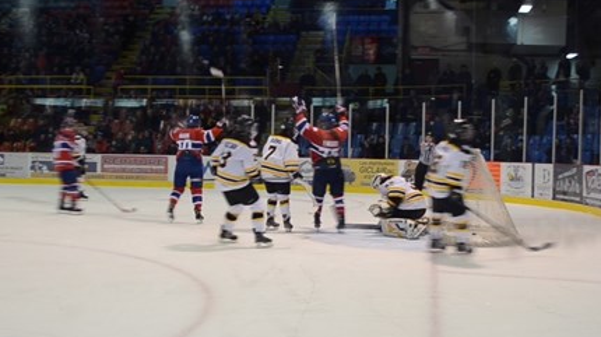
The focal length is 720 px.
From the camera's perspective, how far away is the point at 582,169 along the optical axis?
10.6 meters

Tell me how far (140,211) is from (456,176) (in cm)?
554

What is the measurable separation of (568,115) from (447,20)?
3.17 meters

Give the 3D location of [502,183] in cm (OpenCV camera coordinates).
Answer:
(358, 27, 1264)

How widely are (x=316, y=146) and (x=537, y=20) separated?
297cm

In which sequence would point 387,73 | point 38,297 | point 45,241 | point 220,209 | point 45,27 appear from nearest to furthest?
point 38,297 → point 45,241 → point 220,209 → point 387,73 → point 45,27

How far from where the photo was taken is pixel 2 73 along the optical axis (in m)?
19.6

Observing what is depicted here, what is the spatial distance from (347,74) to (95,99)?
554cm

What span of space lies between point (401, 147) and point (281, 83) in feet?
12.0

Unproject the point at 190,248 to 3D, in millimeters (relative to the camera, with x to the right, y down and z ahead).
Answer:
(-1038, 754, 6851)

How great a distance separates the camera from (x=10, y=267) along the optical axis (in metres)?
5.64

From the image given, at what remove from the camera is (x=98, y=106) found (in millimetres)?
15713

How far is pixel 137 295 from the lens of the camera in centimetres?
459

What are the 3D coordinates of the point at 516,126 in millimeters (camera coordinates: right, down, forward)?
(3621, -703, 11918)

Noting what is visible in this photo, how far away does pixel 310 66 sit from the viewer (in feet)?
52.2

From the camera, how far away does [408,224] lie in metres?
7.69

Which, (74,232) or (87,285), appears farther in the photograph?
(74,232)

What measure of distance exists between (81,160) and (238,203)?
194 inches

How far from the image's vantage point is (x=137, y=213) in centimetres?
1016

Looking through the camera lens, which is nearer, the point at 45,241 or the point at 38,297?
the point at 38,297

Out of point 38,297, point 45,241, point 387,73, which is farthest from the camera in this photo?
point 387,73

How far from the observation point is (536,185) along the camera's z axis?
39.5 ft

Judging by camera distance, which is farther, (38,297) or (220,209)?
(220,209)
